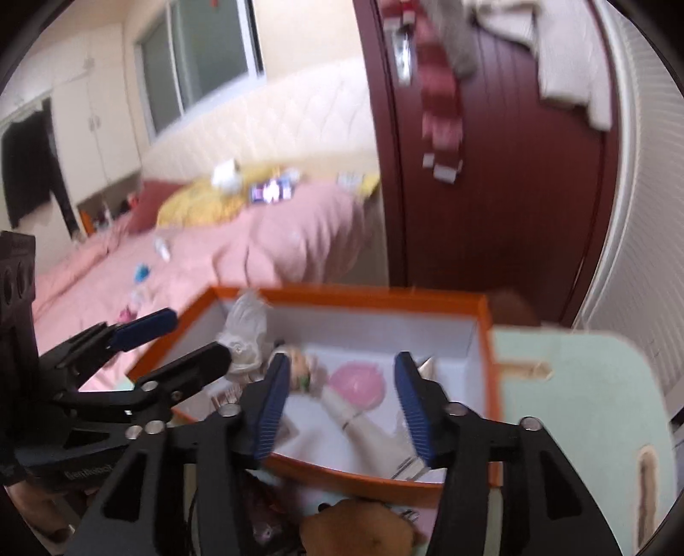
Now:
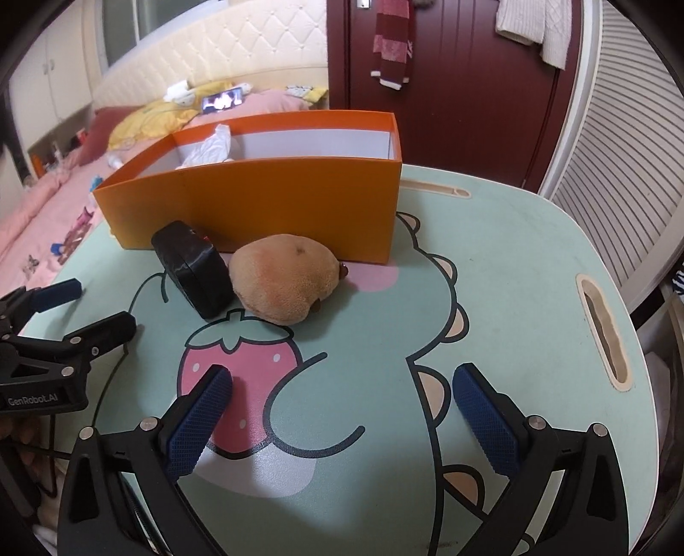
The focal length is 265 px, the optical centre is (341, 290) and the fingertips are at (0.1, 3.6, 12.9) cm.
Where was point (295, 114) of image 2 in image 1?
[359, 295]
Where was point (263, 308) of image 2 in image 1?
out of view
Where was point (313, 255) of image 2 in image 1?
[390, 545]
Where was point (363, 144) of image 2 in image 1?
[441, 335]
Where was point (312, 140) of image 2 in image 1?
[381, 326]
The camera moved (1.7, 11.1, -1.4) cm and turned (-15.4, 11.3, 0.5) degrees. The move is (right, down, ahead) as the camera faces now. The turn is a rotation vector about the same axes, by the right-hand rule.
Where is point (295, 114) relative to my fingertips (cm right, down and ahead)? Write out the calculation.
Match in image 1: (359, 295)
Lens distortion: too large to triangulate
Depth by eye ≈ 19.9 cm
Right of the camera ≈ -4.2 cm
Down from the camera ≈ -16.0 cm
Offset = (right, down, depth) - fingertips = (-4.2, -16.0, 19.9) - (0.1, 3.6, 12.9) = (-4.3, -19.6, 7.0) cm
If I closed now, would that point be between the fingertips? no
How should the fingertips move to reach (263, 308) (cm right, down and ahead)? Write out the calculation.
Match in image 1: out of view, so can't triangulate
Depth by eye ≈ 11.4 cm
Right of the camera = (x - centre x) × depth / focal length = (263 - 341) × 11.4 / 265 = -3.4 cm
Down from the camera = (y - centre y) × depth / focal length = (308 - 290) × 11.4 / 265 = 0.8 cm
Offset = (right, down, depth) - fingertips = (-3.4, 0.8, 11.4) - (0.1, 3.6, 12.9) = (-3.5, -2.8, -1.5) cm
If I closed now, would that point be between the fingertips? no
